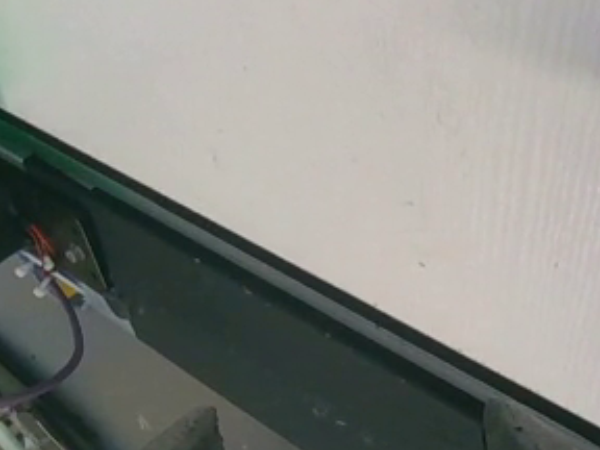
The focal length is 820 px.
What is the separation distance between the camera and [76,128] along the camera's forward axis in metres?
0.465

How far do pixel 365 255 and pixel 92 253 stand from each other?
0.250 m

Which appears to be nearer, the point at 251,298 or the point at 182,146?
the point at 182,146

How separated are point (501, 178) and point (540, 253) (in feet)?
0.097

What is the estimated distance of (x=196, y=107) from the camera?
36.7cm

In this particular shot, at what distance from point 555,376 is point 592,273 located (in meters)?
0.058

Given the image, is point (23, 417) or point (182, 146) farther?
point (23, 417)

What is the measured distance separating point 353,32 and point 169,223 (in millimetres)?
215

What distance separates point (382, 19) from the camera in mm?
262

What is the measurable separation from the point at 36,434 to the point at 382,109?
30.91 inches

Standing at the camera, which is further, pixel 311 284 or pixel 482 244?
pixel 311 284

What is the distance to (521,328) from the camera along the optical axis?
0.970 feet

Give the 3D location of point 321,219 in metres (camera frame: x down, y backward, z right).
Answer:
(-0.002, -0.348, 0.010)

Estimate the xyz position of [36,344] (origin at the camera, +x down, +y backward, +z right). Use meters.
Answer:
(0.119, -0.807, -0.257)

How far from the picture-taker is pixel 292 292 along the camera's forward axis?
16.01 inches

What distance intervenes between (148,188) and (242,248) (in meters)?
0.071

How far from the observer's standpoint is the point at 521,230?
0.269 metres

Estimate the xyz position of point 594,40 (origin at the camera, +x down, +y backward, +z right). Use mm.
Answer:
(-48, -213, 77)

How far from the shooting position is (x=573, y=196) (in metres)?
0.245

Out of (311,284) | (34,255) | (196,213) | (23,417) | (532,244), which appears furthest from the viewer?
(23,417)

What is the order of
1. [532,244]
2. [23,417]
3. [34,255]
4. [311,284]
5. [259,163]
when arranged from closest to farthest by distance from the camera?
[532,244]
[259,163]
[311,284]
[34,255]
[23,417]

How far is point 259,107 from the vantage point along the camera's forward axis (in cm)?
33.4

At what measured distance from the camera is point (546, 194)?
25.2 cm
